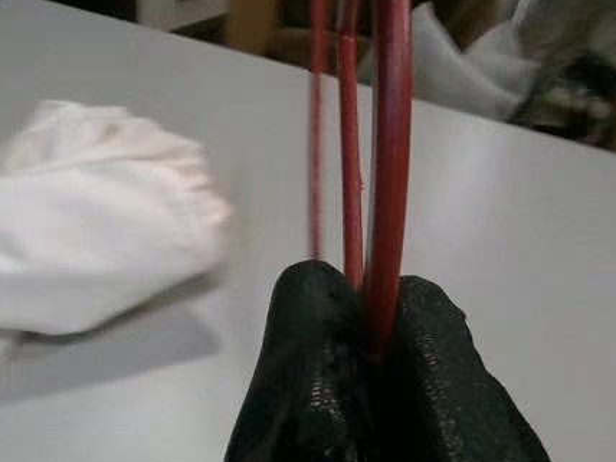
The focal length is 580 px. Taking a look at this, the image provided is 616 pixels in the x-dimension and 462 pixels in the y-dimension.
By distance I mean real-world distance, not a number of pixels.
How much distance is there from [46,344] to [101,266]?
0.05 meters

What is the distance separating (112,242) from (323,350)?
246mm

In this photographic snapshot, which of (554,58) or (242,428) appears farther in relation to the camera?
(554,58)

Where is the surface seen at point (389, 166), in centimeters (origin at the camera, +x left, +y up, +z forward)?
(-1.0, 0.8, 7.2)

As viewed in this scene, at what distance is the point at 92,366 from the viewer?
276 millimetres

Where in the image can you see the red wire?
[387, 121]

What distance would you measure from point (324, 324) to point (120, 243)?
24.3 cm

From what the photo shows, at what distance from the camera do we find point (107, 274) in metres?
0.29

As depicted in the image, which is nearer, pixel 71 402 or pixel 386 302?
pixel 386 302

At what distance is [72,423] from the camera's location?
248 millimetres

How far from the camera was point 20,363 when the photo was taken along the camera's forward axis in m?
0.27

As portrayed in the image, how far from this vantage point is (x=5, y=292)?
0.27m

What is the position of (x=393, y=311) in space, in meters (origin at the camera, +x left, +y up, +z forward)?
(-0.011, -0.011, 0.075)

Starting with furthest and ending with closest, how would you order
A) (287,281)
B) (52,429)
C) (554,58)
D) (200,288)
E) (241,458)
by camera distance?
(554,58) > (200,288) > (52,429) > (287,281) > (241,458)

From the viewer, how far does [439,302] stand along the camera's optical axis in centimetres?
7.8

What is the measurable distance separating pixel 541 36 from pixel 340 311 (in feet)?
4.23

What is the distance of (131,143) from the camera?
1.126 ft

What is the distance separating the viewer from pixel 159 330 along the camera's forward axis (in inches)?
11.90
